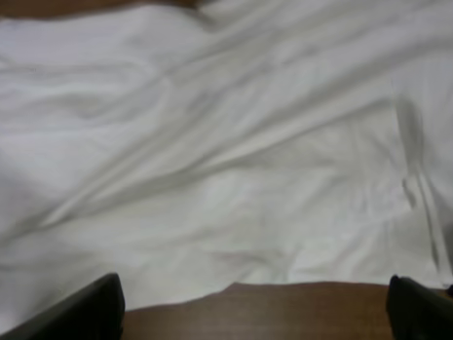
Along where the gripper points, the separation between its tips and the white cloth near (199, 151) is 0.154 metres.
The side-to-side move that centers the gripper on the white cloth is 0.049 metres left.
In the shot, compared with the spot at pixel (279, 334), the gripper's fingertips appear higher.
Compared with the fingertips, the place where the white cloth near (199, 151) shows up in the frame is higher.
